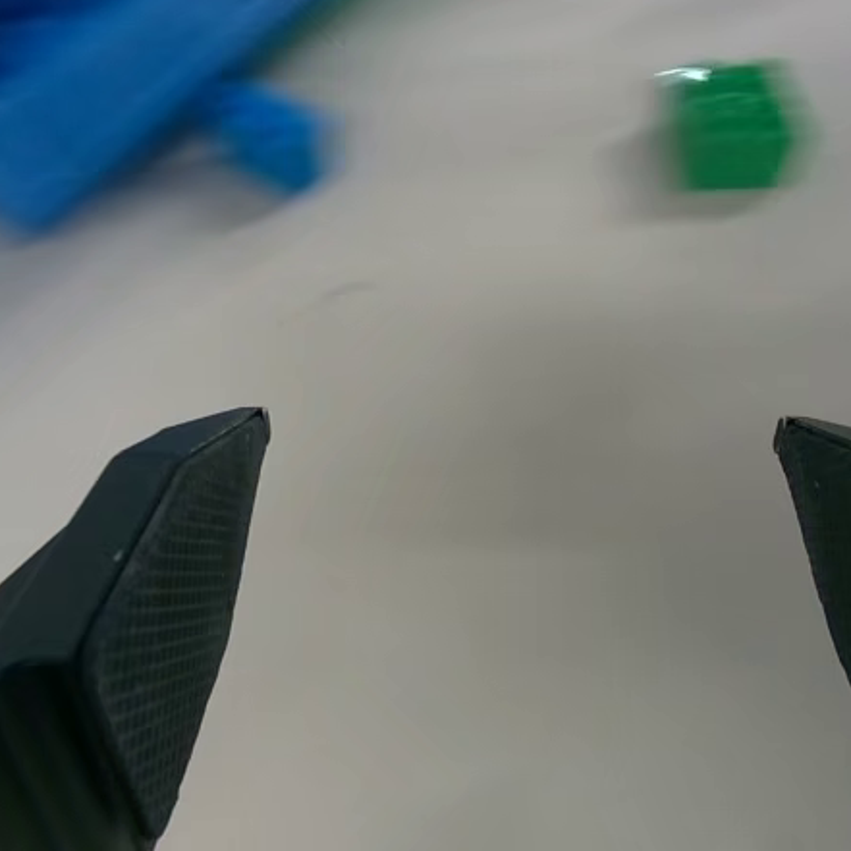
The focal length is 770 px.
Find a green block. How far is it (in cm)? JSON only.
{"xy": [728, 109], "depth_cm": 20.6}
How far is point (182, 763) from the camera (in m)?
0.071
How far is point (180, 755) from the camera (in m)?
0.071
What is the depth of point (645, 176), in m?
0.214
